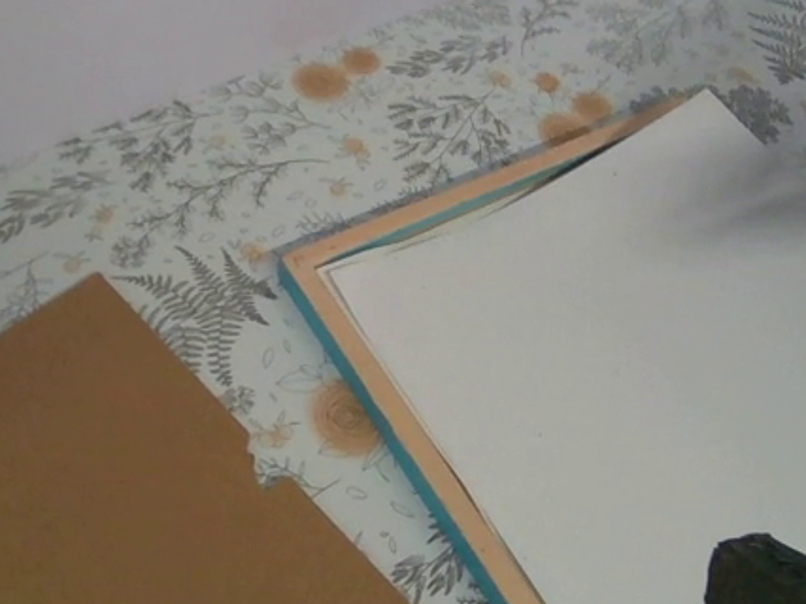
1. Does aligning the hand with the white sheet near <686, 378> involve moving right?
Yes
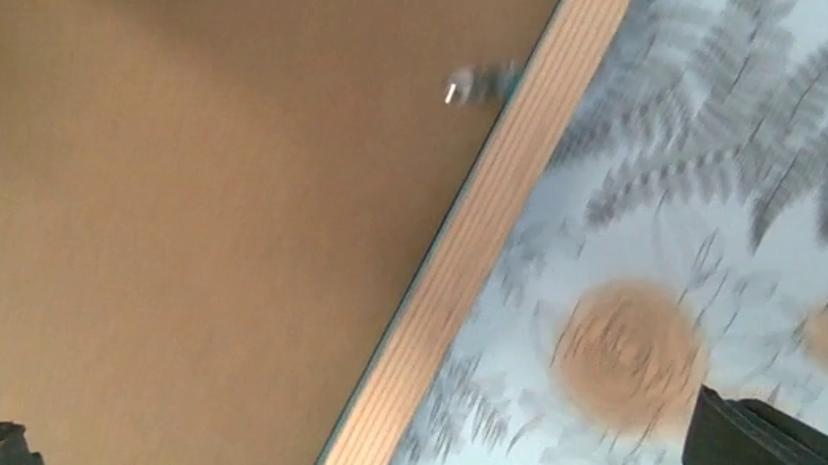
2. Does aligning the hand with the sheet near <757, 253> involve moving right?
Yes
